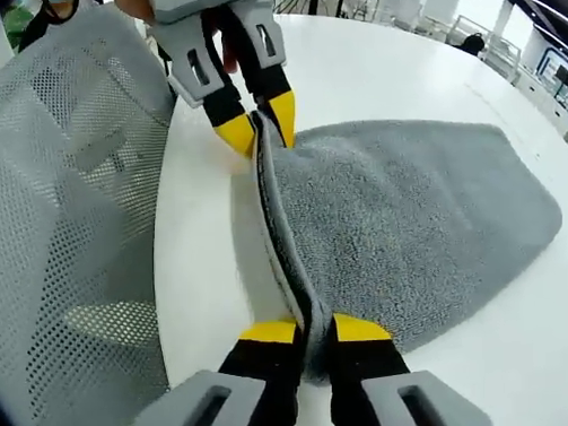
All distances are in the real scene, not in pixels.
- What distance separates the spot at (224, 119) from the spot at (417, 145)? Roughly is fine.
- Somewhere around 7 inches.
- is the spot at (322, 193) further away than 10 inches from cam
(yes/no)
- no
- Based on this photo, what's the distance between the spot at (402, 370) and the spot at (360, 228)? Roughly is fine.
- Somewhere around 4 inches.
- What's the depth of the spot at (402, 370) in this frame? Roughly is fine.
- I'd estimate 2 inches.
